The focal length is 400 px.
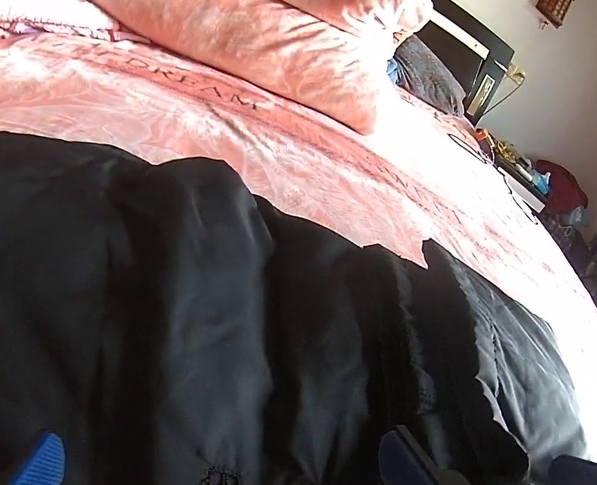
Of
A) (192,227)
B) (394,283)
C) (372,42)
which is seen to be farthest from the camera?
(372,42)

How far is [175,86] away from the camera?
48.3cm

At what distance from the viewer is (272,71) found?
2.017ft

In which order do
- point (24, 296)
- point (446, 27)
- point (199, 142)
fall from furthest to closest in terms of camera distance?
point (446, 27) → point (199, 142) → point (24, 296)

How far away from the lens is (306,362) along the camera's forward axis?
0.170 m

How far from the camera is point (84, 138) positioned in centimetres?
29.6

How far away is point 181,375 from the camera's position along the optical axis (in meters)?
0.134

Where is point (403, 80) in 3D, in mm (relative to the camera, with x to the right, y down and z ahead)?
(460, -686, 1533)

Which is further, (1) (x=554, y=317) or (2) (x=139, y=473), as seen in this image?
(1) (x=554, y=317)

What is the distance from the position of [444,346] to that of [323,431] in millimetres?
101

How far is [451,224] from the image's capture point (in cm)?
56.4

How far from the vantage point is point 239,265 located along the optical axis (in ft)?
0.624

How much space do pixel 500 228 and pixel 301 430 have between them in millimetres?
732

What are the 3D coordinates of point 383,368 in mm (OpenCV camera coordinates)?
(47, 65, 202)

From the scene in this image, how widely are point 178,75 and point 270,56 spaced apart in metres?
0.161

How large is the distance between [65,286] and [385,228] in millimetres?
341

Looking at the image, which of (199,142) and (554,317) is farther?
(554,317)

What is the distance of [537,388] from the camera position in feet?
0.819

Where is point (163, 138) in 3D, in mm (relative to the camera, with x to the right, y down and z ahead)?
(-125, -104, 359)

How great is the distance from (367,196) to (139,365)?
14.82 inches

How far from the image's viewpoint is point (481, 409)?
17.8 centimetres

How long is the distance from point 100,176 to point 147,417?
5.25 inches

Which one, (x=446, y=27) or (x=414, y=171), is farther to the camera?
(x=446, y=27)
